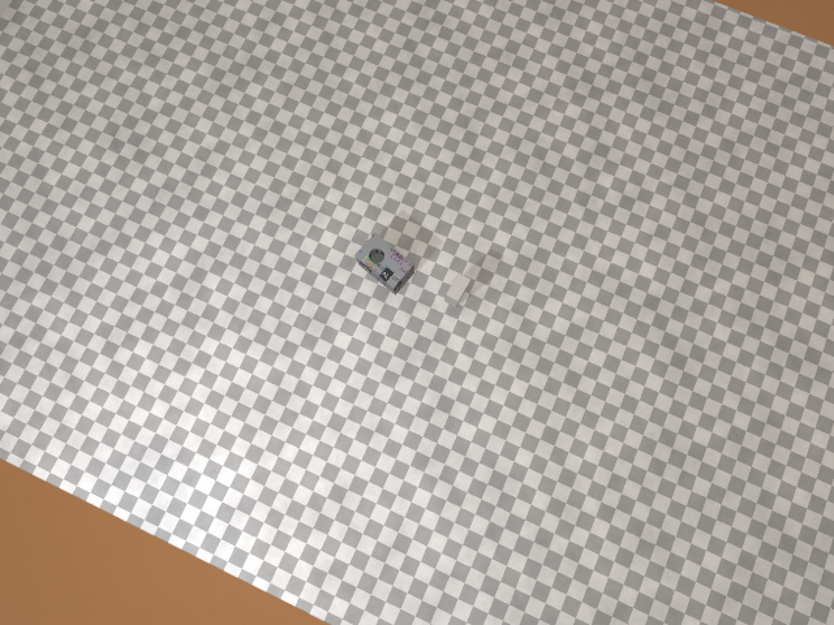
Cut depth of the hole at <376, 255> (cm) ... 2.4
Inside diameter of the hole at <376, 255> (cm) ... 2.3
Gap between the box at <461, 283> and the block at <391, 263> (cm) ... 6.2
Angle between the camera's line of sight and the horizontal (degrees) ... 81
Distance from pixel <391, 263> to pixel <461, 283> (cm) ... 10.6
